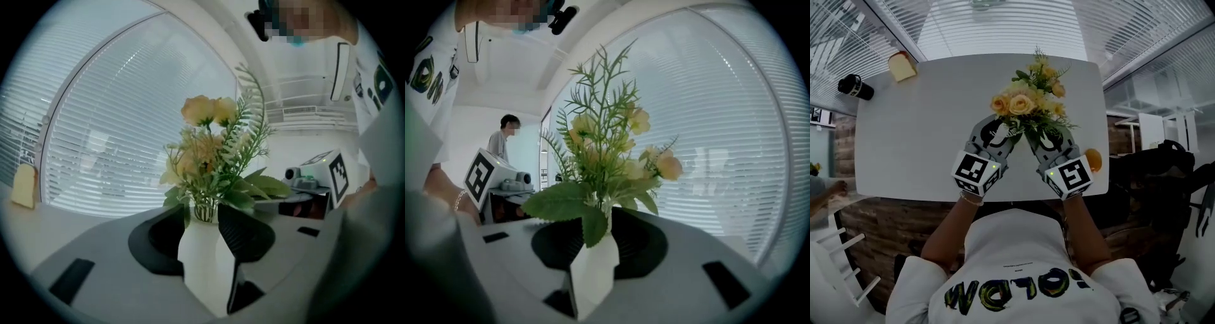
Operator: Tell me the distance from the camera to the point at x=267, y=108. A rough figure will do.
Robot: Roughly 255 cm.
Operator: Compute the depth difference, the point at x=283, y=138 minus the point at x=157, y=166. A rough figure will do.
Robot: Roughly 207 cm.
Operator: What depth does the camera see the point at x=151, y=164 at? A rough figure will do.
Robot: Roughly 42 cm.
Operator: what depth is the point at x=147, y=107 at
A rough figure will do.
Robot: Roughly 38 cm.
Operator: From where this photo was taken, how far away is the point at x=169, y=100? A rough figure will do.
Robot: Roughly 45 cm.
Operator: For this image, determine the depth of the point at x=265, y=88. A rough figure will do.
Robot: Roughly 192 cm.
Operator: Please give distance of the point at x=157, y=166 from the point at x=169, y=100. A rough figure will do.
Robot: Roughly 36 cm.
